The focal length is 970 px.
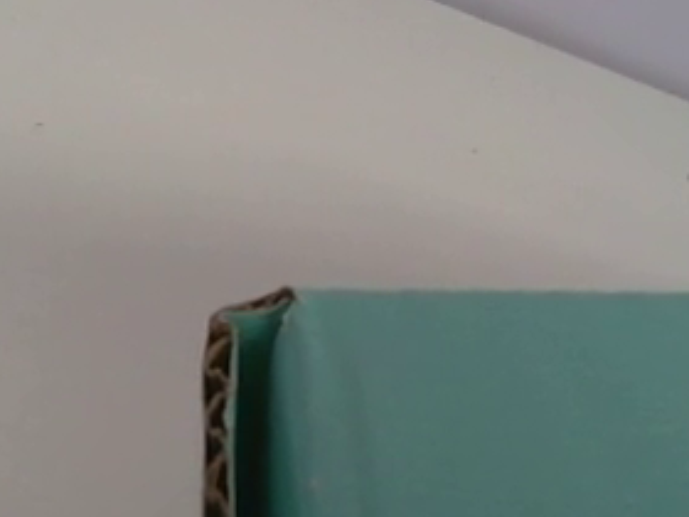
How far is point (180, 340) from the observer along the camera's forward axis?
0.30 m

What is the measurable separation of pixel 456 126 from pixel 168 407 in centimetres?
21.8

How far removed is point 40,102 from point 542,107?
0.25 m

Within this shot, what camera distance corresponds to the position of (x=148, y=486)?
0.854 feet

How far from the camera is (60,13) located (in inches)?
14.62

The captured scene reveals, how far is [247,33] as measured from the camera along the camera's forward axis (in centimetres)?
41.7

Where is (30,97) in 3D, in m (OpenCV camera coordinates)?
(-0.110, -0.056, 0.336)

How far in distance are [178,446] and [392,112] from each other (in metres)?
0.21

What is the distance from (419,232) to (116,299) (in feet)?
0.45

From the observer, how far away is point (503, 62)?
19.62 inches

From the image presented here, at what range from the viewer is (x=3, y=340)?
0.27m

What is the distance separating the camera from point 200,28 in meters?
0.41

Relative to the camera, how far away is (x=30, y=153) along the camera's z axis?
31.9 cm

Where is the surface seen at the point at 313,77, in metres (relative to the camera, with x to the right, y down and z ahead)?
(-0.014, -0.075, 0.419)

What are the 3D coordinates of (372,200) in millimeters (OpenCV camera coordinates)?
(10, -22, 386)

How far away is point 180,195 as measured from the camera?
339 millimetres
